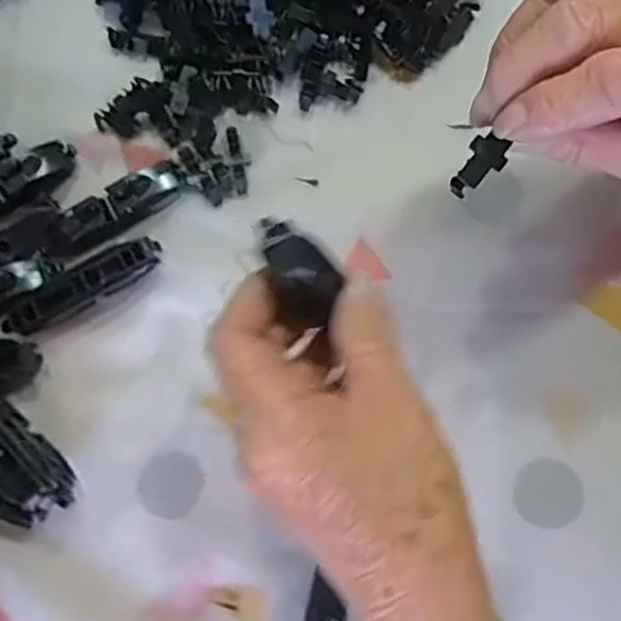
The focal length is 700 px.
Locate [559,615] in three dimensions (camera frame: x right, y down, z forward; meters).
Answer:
(0.114, 0.138, 0.318)

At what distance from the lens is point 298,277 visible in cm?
26.1

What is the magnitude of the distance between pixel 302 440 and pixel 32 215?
0.694ft

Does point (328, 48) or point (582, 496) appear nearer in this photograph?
point (582, 496)

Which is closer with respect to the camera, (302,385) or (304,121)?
(302,385)

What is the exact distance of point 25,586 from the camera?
1.178 ft

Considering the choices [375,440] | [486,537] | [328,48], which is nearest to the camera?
[375,440]

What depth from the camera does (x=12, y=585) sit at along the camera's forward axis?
1.181 feet

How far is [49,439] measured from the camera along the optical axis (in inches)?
14.59

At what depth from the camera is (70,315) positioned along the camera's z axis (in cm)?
36.9

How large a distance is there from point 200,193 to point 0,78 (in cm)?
13.0

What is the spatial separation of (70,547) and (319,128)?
0.781 ft

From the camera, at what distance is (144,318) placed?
1.205ft

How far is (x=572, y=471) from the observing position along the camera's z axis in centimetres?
32.6

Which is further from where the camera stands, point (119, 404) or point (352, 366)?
point (119, 404)

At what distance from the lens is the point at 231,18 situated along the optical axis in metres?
0.354

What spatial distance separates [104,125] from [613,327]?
282 mm

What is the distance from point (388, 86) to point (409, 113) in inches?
0.76

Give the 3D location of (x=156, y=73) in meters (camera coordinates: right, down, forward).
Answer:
(-0.082, -0.128, 0.379)

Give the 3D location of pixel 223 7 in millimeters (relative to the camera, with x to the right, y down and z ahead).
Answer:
(-45, -157, 357)

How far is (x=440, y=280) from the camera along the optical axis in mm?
343

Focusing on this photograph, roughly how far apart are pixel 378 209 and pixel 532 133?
135 millimetres

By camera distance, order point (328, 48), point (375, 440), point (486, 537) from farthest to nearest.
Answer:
point (328, 48), point (486, 537), point (375, 440)
